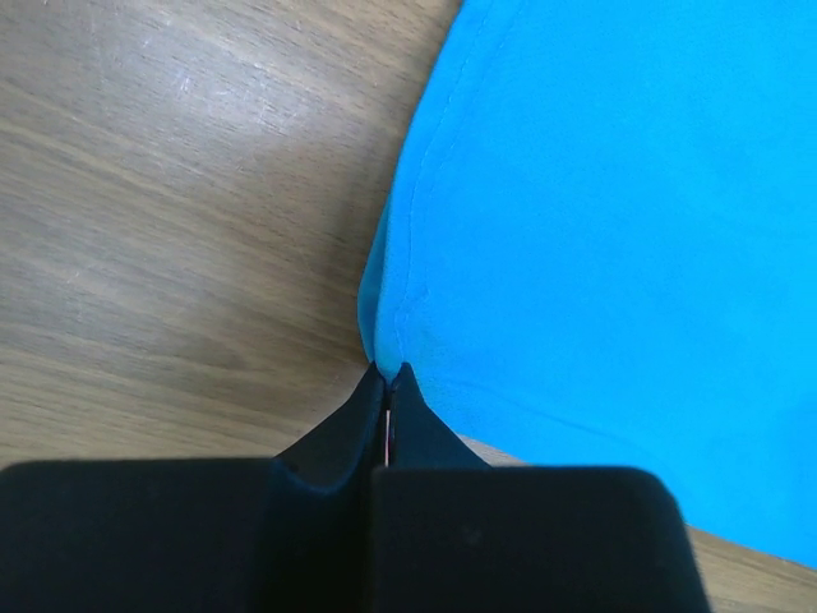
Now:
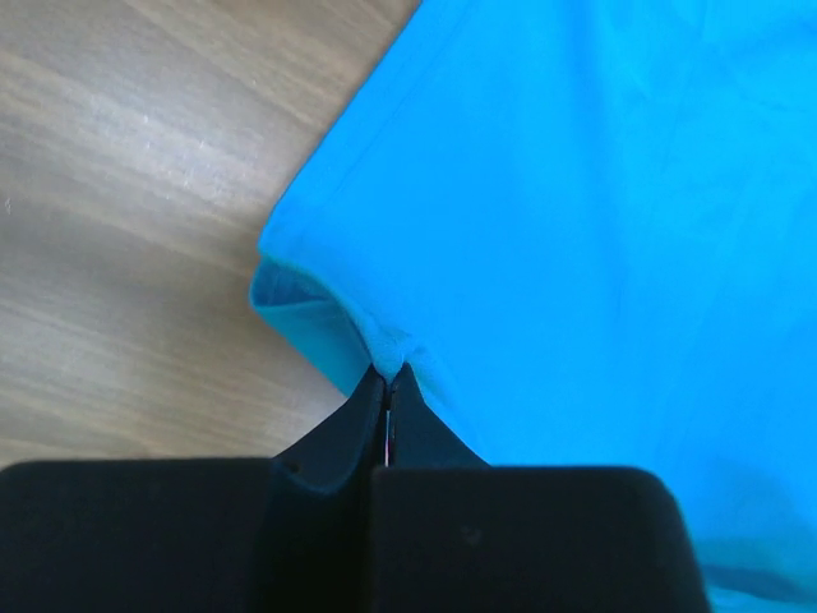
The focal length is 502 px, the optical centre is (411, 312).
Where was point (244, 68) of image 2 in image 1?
out of view
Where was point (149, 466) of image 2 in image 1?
on the gripper
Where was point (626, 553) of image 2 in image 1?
on the gripper
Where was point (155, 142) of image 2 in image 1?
out of view
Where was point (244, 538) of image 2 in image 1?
on the gripper
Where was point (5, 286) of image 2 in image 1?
[49, 119]
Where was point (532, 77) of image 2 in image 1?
out of view
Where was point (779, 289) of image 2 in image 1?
out of view
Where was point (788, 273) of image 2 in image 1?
out of view
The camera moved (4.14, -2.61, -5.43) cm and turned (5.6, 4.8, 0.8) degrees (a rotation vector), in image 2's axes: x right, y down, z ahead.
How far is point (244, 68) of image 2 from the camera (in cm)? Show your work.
In image 1: out of view, so can't triangulate
Depth ≈ 18.8 cm
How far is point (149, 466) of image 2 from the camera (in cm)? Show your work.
In image 1: it moves with the camera, so can't triangulate
Depth ≈ 3.4 cm
